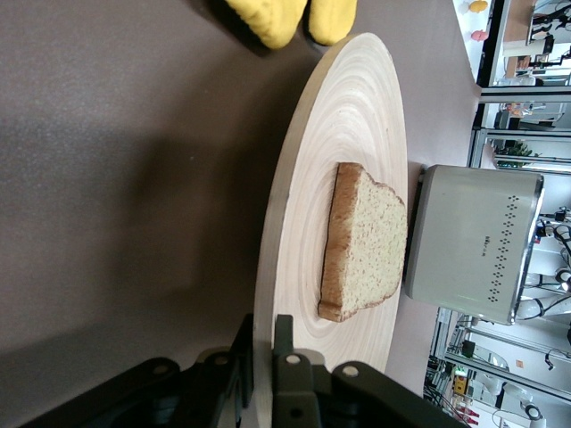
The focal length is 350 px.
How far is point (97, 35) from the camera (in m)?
0.122
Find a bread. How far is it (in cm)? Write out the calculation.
Pixel: (363, 262)
Edges: (357, 310), (373, 181)
Apparent size = √((373 - 357)² + (310 - 181)²) = 130 px
Real size ≈ 10.3 cm
Depth = focal length · real size / apparent size = 350 · 10.3 / 130 = 27.7 cm
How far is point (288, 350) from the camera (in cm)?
12.7
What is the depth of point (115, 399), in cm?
9.6
